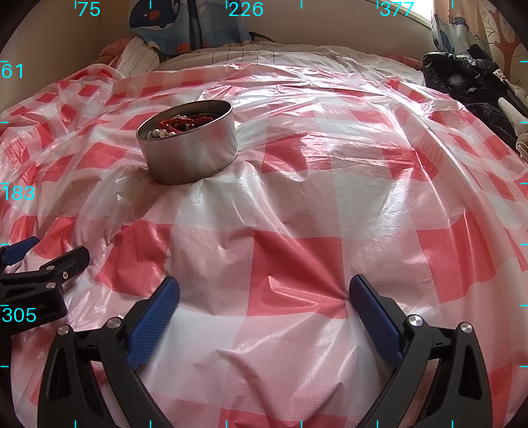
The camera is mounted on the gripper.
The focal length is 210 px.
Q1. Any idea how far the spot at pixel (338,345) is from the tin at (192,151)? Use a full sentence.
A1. The tin at (192,151) lies at a distance from the spot at pixel (338,345) of about 16.8 cm.

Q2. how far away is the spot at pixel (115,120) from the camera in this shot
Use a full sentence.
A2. The range from the camera to the spot at pixel (115,120) is 27.2 cm.

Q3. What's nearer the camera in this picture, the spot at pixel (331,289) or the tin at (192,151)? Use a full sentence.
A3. For the spot at pixel (331,289) versus the tin at (192,151), closer to the camera is the spot at pixel (331,289).

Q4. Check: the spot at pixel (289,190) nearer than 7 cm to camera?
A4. no

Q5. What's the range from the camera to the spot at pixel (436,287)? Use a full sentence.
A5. Seen from the camera, the spot at pixel (436,287) lies at a depth of 8.9 cm.

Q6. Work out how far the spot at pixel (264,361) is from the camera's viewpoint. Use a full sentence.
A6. The camera is separated from the spot at pixel (264,361) by 7.9 cm.

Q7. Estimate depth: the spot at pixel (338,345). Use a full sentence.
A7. The estimated depth of the spot at pixel (338,345) from the camera is 8.2 cm.

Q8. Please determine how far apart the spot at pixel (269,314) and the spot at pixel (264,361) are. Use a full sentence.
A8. The real-world distance between the spot at pixel (269,314) and the spot at pixel (264,361) is approximately 2.6 cm.

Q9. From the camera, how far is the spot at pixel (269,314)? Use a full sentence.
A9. The z-distance from the camera to the spot at pixel (269,314) is 10.0 cm.

